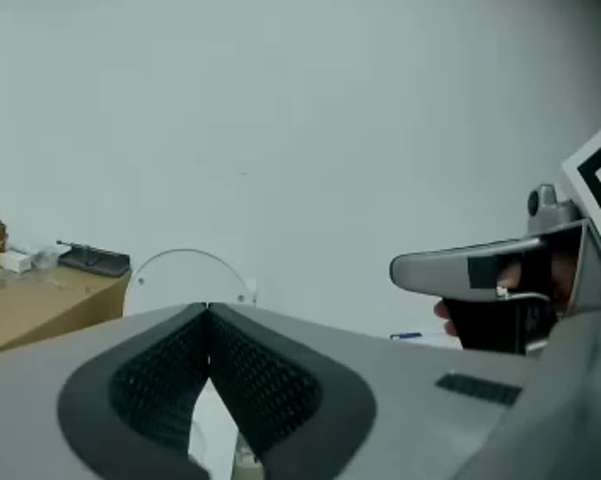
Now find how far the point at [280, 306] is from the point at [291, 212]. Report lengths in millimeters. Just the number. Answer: 327
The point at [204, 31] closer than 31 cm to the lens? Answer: Nope.
